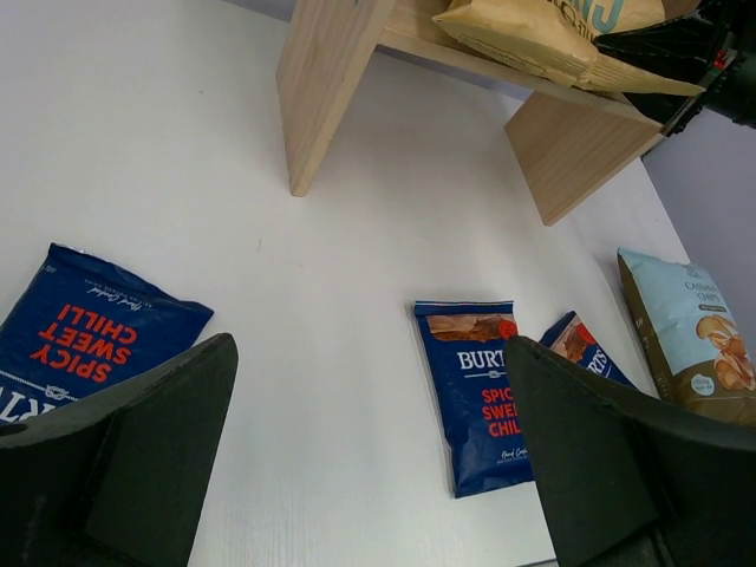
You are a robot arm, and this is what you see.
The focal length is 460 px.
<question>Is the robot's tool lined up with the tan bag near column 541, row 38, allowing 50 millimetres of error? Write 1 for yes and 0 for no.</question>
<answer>0</answer>
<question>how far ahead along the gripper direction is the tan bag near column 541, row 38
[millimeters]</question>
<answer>277</answer>
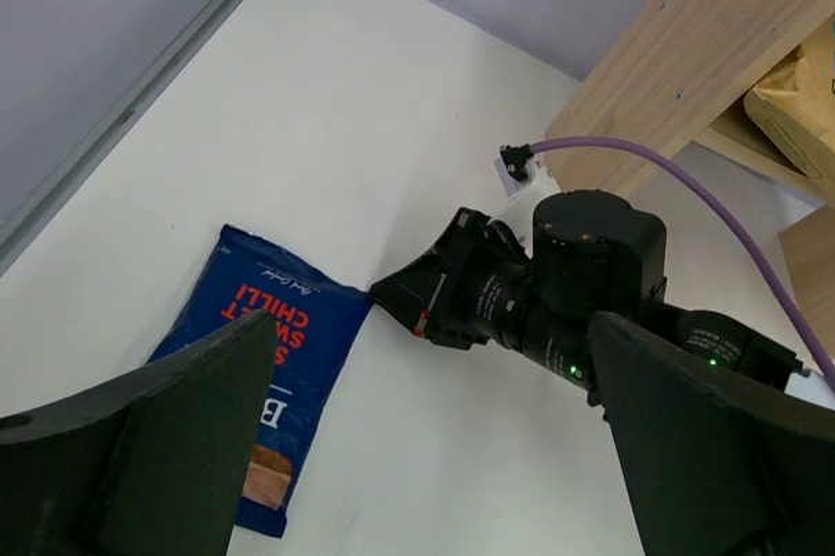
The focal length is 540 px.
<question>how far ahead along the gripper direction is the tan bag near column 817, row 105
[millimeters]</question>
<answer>227</answer>
